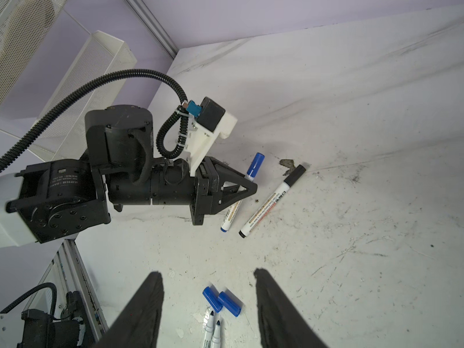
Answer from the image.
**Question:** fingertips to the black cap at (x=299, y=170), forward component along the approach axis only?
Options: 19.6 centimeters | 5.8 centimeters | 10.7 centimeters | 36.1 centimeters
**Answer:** 19.6 centimeters

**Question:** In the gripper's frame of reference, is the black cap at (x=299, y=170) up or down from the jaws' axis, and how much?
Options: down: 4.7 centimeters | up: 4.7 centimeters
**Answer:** down: 4.7 centimeters

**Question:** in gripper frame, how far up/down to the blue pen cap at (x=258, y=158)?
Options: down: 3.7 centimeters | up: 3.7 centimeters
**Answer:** down: 3.7 centimeters

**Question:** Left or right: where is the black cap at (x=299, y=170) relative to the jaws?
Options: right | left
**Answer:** right

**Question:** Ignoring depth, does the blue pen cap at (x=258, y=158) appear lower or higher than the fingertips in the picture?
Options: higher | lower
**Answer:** higher

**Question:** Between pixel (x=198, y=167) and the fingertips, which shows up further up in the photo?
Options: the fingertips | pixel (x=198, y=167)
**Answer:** pixel (x=198, y=167)

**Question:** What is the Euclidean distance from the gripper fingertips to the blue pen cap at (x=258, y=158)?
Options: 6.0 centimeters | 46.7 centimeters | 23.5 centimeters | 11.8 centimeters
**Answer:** 23.5 centimeters

